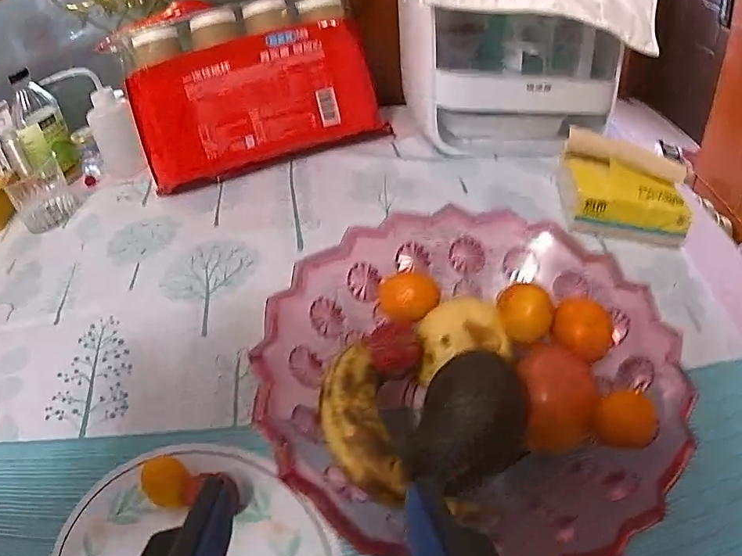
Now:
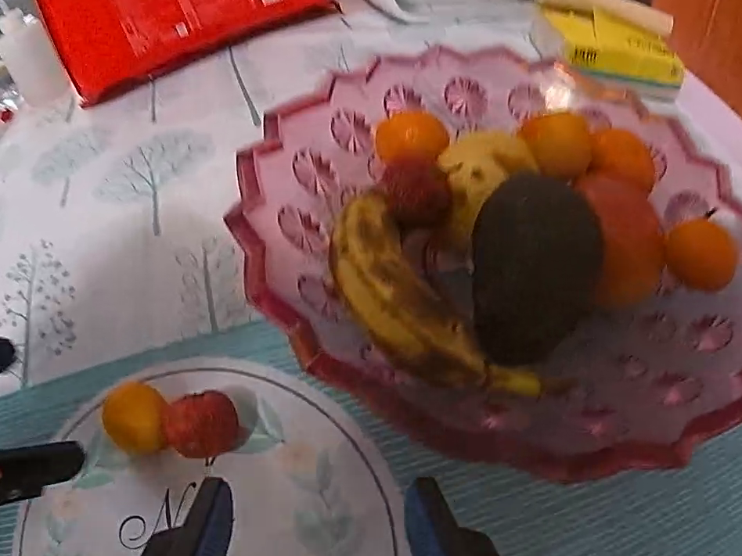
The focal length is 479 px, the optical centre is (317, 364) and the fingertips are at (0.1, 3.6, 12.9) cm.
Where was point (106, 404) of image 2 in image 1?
[144, 466]
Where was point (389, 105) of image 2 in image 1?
[400, 259]
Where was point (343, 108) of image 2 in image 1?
[360, 260]
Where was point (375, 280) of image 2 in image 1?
[343, 421]
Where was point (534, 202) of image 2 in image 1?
[475, 377]
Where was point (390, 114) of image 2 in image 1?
[399, 268]
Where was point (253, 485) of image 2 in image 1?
[242, 545]
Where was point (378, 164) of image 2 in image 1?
[380, 315]
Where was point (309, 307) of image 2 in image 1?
[295, 431]
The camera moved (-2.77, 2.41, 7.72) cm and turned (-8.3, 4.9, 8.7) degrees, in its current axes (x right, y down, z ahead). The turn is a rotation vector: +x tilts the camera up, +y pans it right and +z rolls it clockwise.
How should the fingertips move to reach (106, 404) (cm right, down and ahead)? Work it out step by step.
In image 1: (144, 466)
Lens distortion: too large to triangulate
Depth ≈ 21.0 cm
Right of the camera ≈ -9.9 cm
Down from the camera ≈ 1.9 cm
From the fingertips = (right, down, depth) − fingertips = (-9.9, 1.9, 21.0) − (0.1, 3.6, 12.9) = (-10.0, -1.7, 8.1) cm
Is that point where the fingertips would close? no
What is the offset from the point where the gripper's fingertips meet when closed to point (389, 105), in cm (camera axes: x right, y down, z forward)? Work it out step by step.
In image 1: (400, 259)
Lens distortion: too large to triangulate
Depth ≈ 26.0 cm
Right of the camera ≈ 4.4 cm
Down from the camera ≈ -15.8 cm
From the fingertips = (right, down, depth) − fingertips = (4.4, -15.8, 26.0) − (0.1, 3.6, 12.9) = (4.3, -19.4, 13.1) cm
Is that point where the fingertips would close? no
